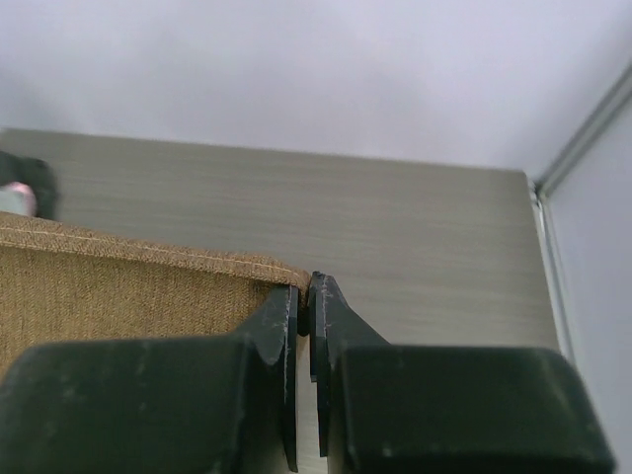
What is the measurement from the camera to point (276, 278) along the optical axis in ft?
0.437

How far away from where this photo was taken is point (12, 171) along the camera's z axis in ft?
2.405

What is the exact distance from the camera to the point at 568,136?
673mm

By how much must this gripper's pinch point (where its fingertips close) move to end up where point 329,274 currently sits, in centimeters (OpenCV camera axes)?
(2.3, 4.5, 50.0)

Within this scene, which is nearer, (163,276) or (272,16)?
(163,276)

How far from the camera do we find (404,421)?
0.103 ft

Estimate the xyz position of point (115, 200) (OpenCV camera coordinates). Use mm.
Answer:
(-386, -68, 732)

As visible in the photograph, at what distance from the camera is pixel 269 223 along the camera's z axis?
0.703 metres

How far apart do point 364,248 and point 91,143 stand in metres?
0.615

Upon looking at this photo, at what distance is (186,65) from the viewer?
64.4cm

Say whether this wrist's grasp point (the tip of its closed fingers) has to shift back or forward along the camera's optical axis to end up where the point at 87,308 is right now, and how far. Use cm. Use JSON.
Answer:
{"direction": "forward", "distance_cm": 3.2}

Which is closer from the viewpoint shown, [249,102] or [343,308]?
[343,308]

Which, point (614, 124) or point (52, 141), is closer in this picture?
point (614, 124)

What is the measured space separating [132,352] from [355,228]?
0.667 m

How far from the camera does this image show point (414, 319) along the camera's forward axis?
23.94 inches

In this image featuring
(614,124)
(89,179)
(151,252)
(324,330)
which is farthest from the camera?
(89,179)

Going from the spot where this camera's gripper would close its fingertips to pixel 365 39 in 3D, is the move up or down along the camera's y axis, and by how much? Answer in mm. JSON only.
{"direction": "up", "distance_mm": 309}

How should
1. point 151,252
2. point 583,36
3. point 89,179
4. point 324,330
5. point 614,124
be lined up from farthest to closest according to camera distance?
1. point 89,179
2. point 614,124
3. point 583,36
4. point 151,252
5. point 324,330

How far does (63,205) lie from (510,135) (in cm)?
83.8

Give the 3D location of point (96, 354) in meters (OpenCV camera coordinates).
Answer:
(-0.019, 0.010, 0.034)

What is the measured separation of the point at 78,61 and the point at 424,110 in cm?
60.4

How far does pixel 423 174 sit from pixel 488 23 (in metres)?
0.292

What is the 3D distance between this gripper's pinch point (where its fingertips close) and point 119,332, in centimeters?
9.9

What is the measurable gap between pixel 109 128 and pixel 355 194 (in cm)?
53.2

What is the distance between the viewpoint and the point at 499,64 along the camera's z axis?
0.575m

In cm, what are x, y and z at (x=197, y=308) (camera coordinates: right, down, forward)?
(-5.3, 3.2, 17.1)

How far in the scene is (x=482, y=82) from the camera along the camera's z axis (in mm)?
605
